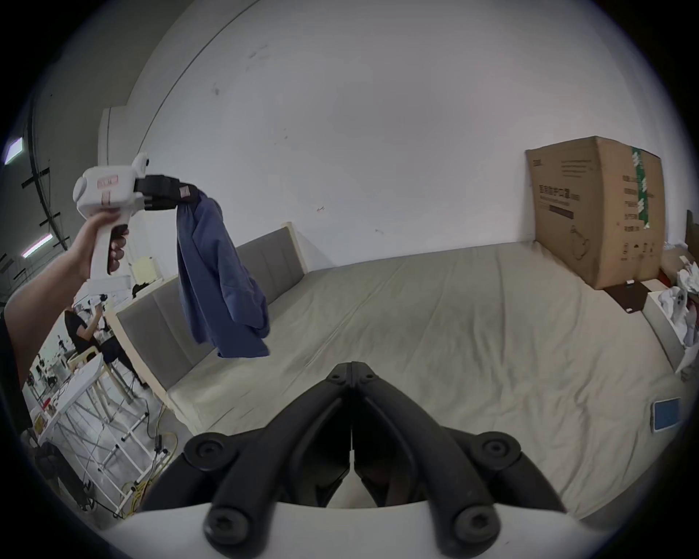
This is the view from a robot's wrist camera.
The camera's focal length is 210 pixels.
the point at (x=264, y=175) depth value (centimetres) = 127.9
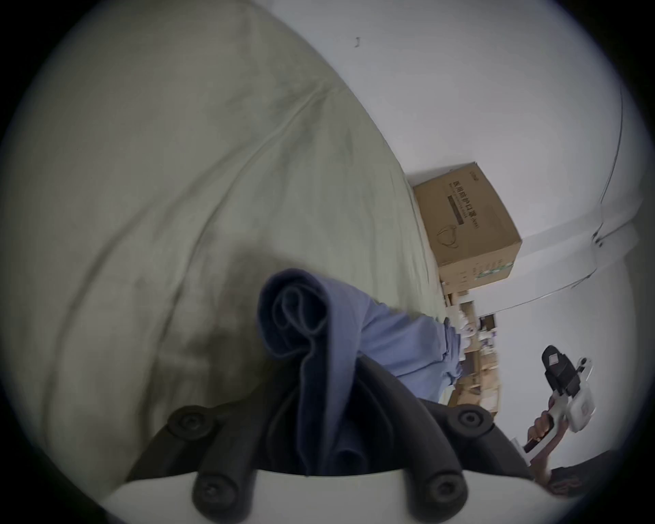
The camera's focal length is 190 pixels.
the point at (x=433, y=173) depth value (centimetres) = 103.3
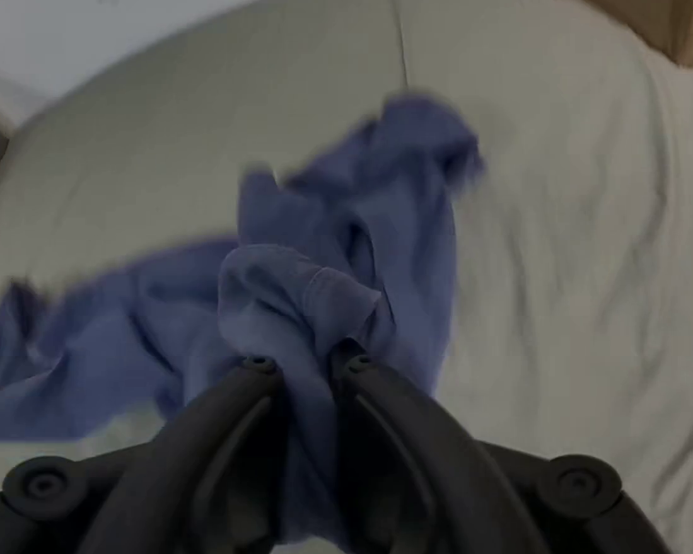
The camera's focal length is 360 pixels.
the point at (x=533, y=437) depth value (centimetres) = 19.0
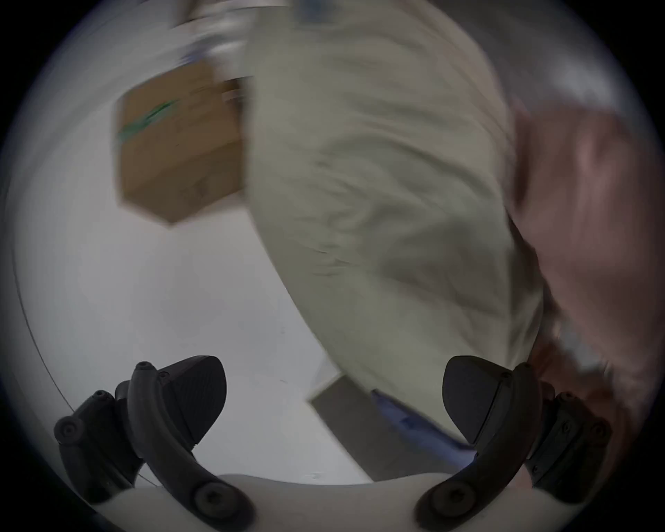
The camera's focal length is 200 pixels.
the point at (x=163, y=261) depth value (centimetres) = 86.9
